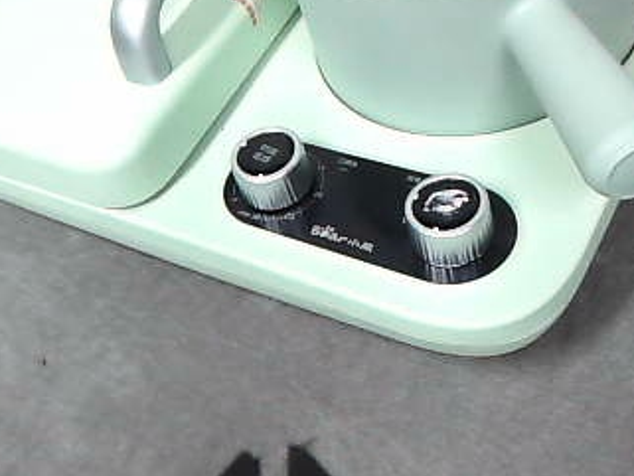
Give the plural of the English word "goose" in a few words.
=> The plural is "geese".
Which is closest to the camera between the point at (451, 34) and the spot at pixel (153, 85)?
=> point at (451, 34)
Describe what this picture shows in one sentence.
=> A mint-green kitchen appliance with two silver-and-black knobs on a black control panel sits on a grey surface, with a pot-like part and its handle at the upper right.
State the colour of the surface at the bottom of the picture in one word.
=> Grey
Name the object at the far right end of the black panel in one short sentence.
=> It is a round control knob with a silver side and a black top.
